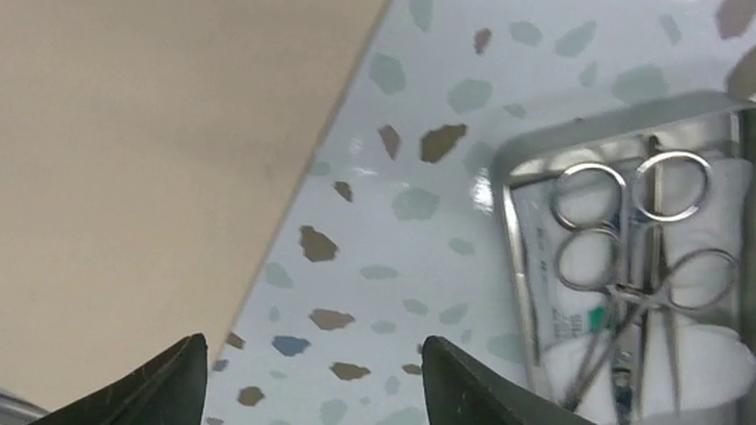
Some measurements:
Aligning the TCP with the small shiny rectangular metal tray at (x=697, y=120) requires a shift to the right.
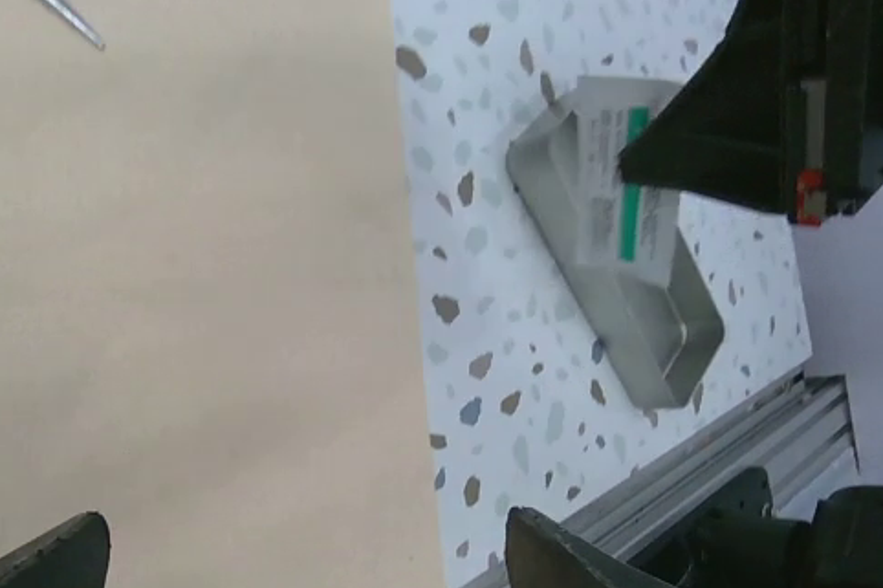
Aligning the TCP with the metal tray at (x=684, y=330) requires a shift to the right.
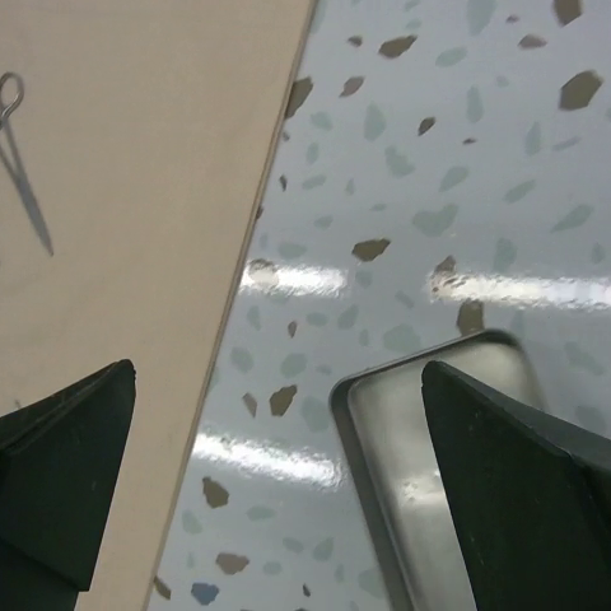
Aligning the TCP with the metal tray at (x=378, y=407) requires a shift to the right.
